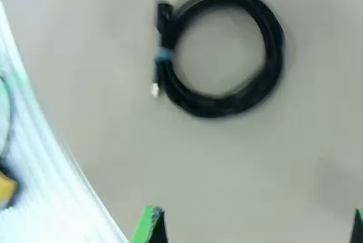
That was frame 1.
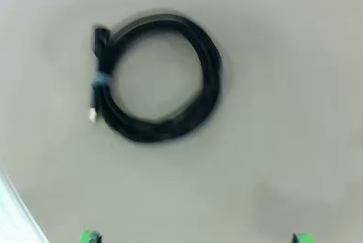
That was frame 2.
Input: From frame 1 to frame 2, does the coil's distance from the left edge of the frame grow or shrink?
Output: Shrink.
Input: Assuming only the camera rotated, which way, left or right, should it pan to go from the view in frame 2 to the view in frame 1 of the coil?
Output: Left.
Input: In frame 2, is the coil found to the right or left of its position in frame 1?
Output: Left.
